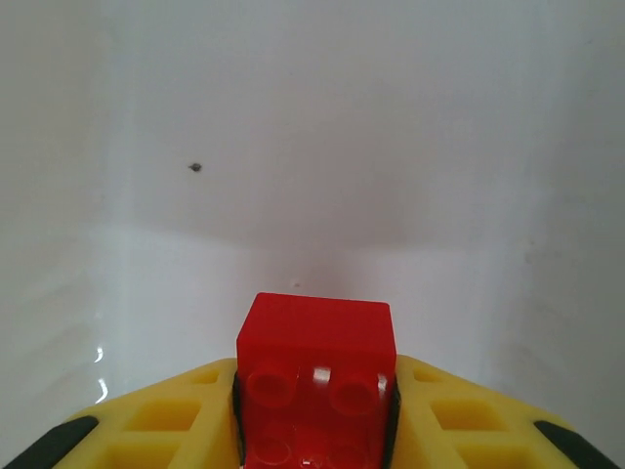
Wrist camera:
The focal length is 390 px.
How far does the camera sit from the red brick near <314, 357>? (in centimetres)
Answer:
Roughly 7.4 centimetres.
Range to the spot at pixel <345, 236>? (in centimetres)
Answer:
Roughly 12.2 centimetres.
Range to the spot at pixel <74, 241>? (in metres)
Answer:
Roughly 0.112 metres.
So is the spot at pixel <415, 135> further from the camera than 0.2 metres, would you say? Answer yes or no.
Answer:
No.
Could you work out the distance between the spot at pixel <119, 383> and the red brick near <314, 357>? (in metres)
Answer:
Roughly 0.098 metres.
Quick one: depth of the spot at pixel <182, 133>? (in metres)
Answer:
Roughly 0.118 metres.
